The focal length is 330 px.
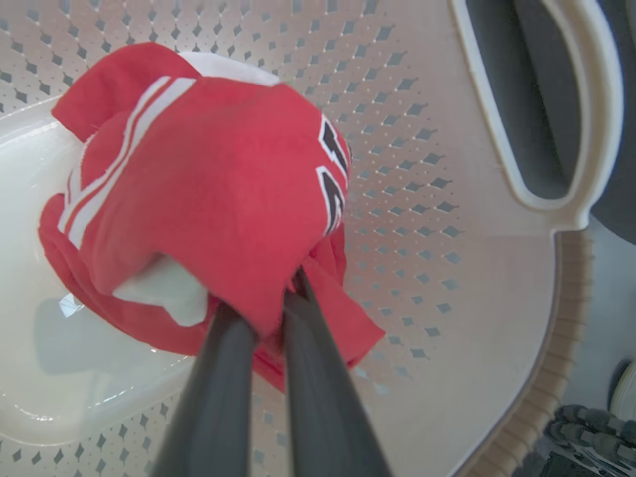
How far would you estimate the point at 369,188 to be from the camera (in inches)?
8.04

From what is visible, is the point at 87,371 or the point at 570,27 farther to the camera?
the point at 87,371

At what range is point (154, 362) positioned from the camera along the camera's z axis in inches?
7.75

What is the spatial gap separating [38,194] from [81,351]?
9.7cm

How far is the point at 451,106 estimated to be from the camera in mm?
146

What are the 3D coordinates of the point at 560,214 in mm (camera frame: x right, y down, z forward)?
(92, -9, 134)

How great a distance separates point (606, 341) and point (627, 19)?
1.414 ft

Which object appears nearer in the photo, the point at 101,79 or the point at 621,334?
the point at 101,79

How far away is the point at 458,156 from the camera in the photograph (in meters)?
0.155

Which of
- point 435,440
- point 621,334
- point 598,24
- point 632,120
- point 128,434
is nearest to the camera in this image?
point 598,24

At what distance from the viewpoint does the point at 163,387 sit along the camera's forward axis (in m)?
0.195

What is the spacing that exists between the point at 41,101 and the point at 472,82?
0.688 ft

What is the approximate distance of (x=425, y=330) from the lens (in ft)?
0.550

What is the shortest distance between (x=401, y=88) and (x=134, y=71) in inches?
5.16

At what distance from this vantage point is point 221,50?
0.592ft

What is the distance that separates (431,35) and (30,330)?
25.4 cm

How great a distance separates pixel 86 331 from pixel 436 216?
21.0 cm

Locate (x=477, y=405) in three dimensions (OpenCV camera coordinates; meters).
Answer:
(0.060, 0.063, 0.131)

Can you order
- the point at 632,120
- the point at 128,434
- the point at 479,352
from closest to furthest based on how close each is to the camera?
the point at 479,352
the point at 128,434
the point at 632,120

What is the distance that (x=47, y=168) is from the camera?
6.51 inches

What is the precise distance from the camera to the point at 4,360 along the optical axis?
159mm

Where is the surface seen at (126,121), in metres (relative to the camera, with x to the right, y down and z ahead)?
(-0.083, -0.051, 0.130)

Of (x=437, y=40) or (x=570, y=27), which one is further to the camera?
(x=437, y=40)
